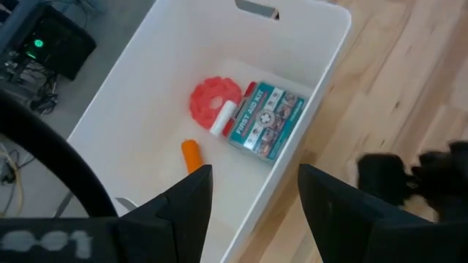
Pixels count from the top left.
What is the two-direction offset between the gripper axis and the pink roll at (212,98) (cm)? Move the gripper 6.2cm left and 4.9cm down.
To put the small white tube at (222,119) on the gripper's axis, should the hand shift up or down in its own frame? Move down.
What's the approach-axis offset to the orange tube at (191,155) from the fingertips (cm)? About 35.7cm along the axis.
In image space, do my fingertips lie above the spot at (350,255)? Yep.
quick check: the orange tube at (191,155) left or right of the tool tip Easy: left.
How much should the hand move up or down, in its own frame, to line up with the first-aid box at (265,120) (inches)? It's 2.9in down.
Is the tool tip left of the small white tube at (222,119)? Nope.
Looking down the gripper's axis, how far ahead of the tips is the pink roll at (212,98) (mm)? I'd say 411mm.
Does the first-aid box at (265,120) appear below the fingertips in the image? Nope.
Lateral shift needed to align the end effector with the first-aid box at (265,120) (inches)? About 1.8in right.
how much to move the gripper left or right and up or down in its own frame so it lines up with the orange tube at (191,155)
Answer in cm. Go 10.5cm left and 15.7cm down.
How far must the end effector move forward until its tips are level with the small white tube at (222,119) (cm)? About 36.4cm, forward only.
